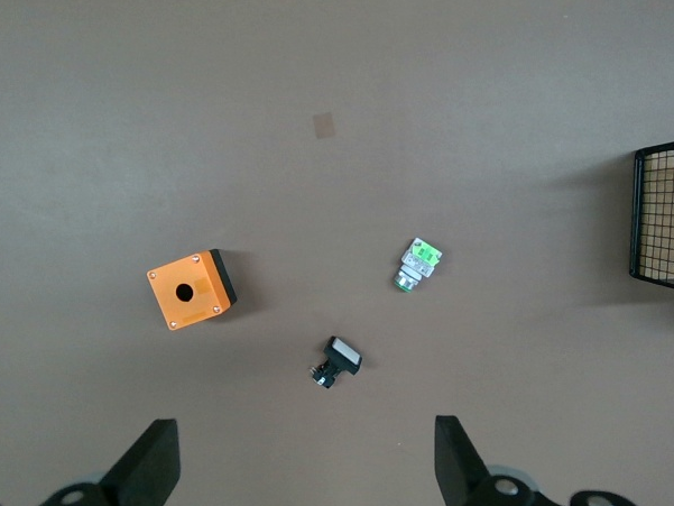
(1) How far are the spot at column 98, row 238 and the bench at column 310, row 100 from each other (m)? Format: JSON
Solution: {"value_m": 0.335}
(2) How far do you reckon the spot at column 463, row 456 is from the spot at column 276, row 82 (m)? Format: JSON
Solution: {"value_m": 0.514}
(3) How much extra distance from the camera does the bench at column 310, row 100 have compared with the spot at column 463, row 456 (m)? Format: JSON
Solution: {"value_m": 0.425}
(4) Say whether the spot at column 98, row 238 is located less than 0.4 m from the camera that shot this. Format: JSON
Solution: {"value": false}
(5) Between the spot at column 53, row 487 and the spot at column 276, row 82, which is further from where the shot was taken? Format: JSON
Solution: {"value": "spot at column 53, row 487"}
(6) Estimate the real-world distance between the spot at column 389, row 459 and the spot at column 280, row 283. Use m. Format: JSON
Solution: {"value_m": 0.288}
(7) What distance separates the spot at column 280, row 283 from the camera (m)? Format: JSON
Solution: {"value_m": 0.573}
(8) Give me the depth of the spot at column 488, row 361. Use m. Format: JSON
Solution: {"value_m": 0.571}
